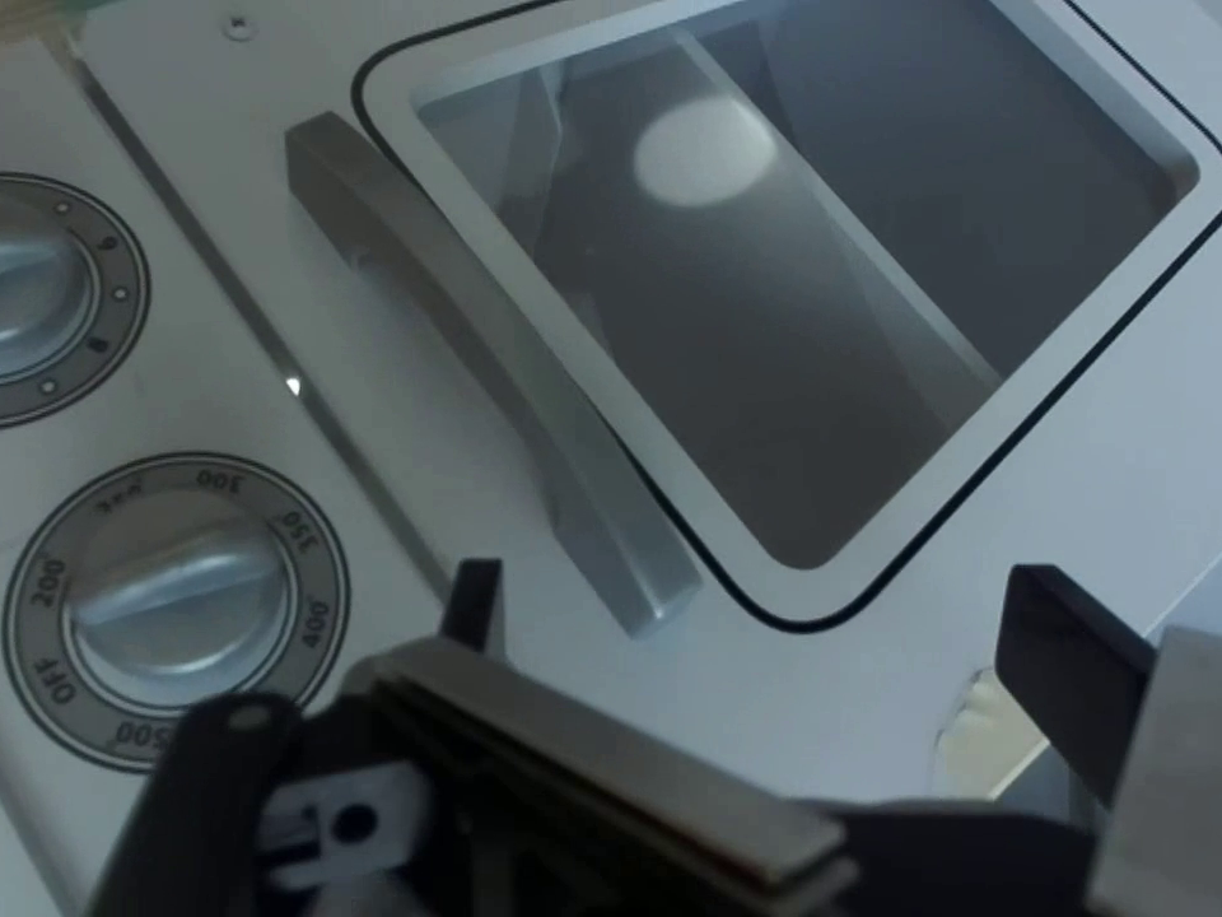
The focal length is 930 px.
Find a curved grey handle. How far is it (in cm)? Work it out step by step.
Position in the image: (357, 195)
Edges: (307, 121), (679, 610)
Size in the image = √((679 − 307)² + (610 − 121)²) = 614 px
Real size ≈ 12.4 cm
Depth = focal length × real size / size in the image = 930 × 12.4 / 614 = 18.8 cm
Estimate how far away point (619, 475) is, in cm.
16.7
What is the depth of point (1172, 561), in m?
0.209
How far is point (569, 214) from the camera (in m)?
0.229
